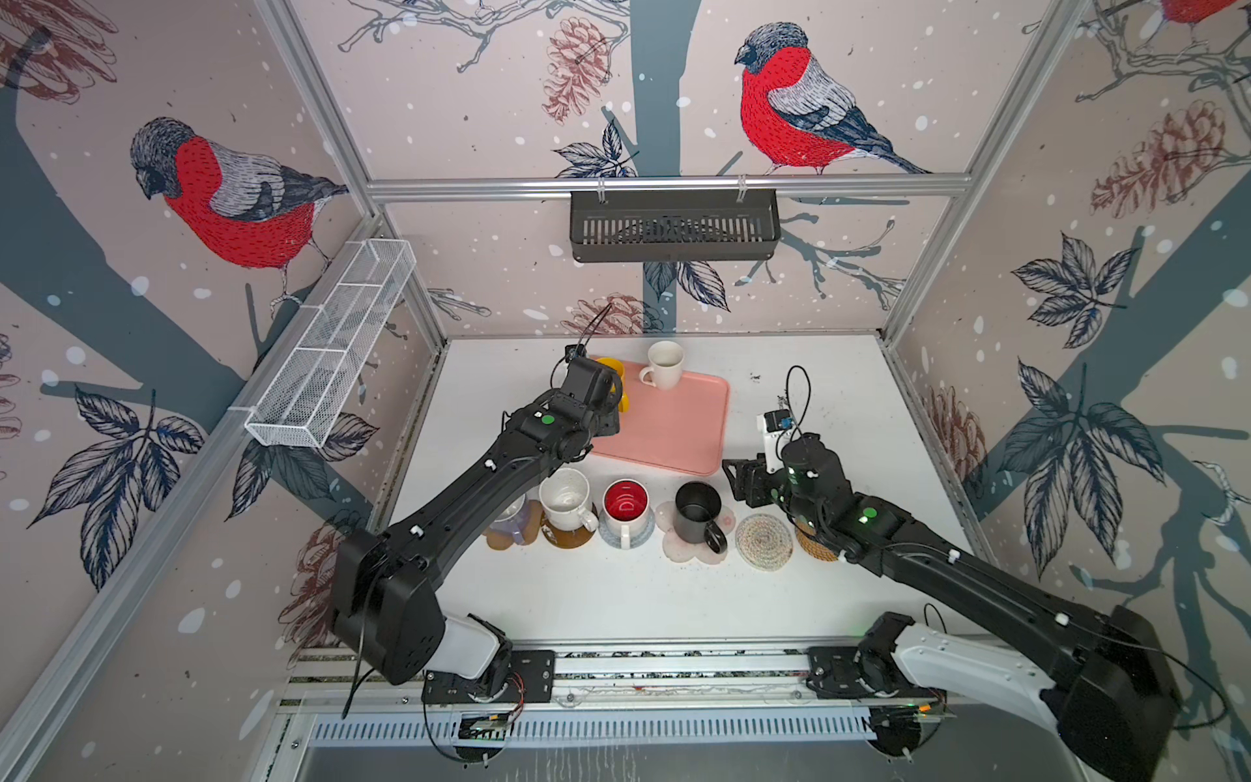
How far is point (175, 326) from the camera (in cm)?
58.7
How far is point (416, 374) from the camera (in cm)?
118.7
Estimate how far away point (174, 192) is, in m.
0.59
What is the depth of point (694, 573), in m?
0.85
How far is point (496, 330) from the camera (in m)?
1.26
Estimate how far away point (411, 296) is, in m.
1.14
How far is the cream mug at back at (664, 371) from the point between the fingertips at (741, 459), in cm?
31.6
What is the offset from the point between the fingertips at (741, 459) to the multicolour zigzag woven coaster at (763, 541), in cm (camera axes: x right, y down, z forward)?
5.6, 16.5, 6.8
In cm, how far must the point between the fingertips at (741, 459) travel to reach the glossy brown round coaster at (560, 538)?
36.6
